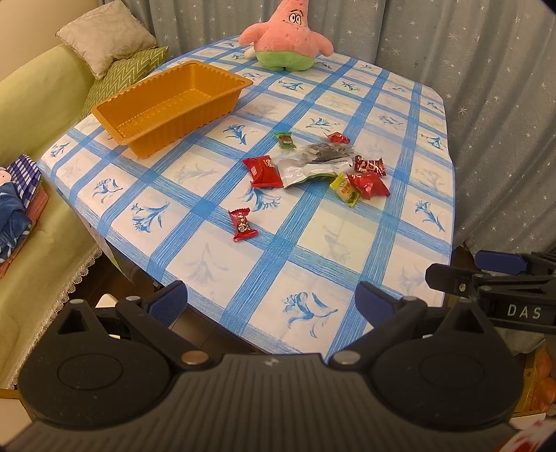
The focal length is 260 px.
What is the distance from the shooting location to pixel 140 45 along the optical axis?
1.010 metres

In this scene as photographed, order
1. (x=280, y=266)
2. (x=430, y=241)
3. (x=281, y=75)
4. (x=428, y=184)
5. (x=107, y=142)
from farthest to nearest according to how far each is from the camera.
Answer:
(x=281, y=75)
(x=107, y=142)
(x=428, y=184)
(x=430, y=241)
(x=280, y=266)

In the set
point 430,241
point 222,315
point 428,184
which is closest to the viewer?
point 222,315

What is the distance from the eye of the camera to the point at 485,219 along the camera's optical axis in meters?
0.943

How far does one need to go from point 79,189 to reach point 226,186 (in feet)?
0.883

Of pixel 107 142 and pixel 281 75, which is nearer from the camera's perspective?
pixel 107 142

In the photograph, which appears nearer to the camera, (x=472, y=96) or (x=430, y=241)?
(x=430, y=241)

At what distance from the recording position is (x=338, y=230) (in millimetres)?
335

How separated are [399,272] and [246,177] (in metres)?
0.255

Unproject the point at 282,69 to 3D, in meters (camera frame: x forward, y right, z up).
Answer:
(0.619, 0.030, 0.410)

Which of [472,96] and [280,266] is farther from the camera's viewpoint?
[472,96]

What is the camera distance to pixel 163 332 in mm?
70

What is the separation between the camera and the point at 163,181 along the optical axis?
0.375 meters

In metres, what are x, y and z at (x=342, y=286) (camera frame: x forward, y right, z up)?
(0.289, 0.083, -0.078)

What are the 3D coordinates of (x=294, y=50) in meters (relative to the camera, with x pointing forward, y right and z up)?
(0.544, 0.056, 0.421)

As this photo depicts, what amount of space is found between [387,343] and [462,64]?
96.6 centimetres

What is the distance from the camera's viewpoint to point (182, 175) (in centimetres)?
38.3

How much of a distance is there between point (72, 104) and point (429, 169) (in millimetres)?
1530

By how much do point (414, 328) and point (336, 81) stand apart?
2.235 ft

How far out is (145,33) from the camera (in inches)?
39.96

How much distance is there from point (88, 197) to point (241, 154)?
0.269m

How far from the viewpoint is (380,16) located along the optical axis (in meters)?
0.593

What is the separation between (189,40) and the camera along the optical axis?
1.037 metres
